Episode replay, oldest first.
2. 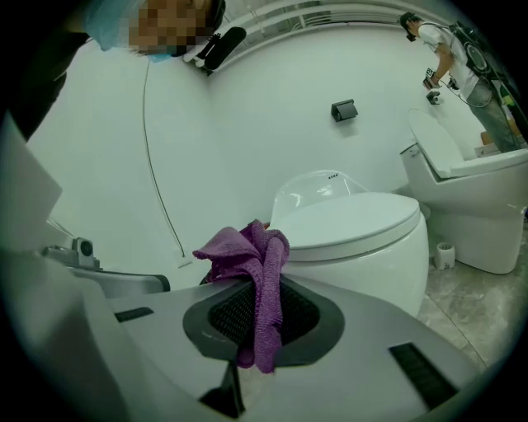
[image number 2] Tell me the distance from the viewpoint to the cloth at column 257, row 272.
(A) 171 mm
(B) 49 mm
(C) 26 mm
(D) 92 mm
D

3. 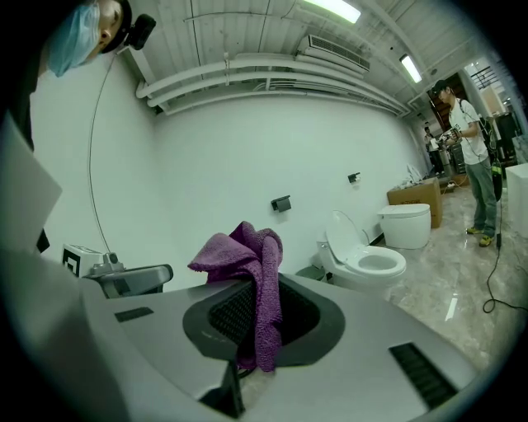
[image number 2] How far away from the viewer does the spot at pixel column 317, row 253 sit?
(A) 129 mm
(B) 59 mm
A

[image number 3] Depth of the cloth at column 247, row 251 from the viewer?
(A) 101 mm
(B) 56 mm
A

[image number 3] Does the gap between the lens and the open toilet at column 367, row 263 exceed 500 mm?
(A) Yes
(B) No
A

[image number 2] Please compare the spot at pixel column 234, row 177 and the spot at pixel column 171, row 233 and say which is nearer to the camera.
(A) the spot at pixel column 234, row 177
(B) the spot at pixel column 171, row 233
B

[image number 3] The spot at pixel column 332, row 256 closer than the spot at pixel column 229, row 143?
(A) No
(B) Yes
B

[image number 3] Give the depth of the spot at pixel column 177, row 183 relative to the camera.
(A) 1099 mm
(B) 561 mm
A

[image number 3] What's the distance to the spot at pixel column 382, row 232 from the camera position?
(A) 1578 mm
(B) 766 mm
A

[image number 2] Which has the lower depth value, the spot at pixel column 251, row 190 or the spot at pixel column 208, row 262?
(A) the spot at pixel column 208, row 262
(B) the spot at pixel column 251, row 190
A

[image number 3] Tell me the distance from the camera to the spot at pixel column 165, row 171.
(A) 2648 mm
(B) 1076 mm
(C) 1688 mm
B

